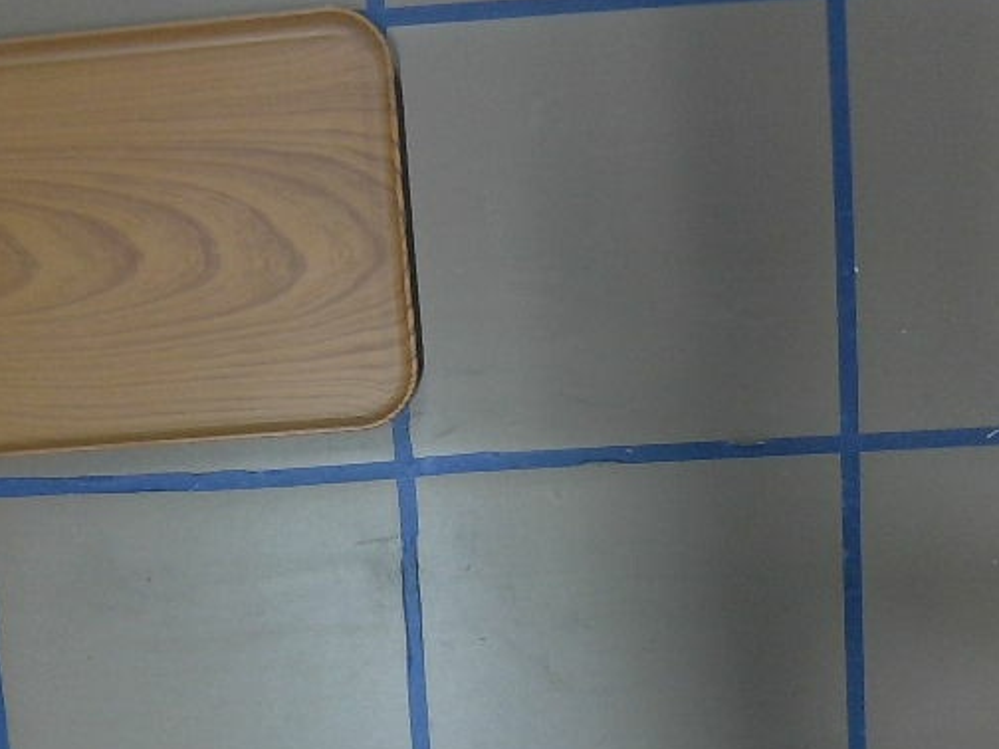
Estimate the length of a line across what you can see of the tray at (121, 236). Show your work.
True size ≈ 22.1 cm
Edges: (107, 32), (144, 440)
Apparent size = √((144 − 107)² + (440 − 32)²) = 410 px
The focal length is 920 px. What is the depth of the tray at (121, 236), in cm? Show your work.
Depth = focal length × true size ÷ apparent size = 920 × 22.1 ÷ 410 = 49.6 cm
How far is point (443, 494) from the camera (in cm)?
50.6
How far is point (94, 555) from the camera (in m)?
0.516
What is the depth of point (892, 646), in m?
0.503
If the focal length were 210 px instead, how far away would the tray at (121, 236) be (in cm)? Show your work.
Depth = focal length × true size ÷ apparent size = 210 × 22.1 ÷ 410 = 11.3 cm
